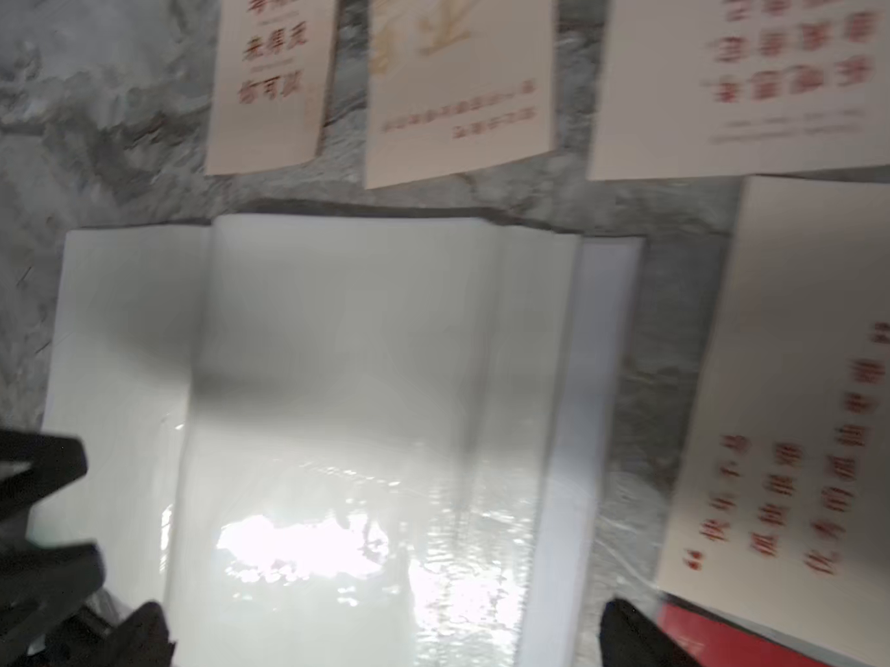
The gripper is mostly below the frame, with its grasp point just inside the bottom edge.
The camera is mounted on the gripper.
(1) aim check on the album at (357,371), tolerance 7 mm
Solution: no
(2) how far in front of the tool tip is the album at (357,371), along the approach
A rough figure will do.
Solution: 129 mm
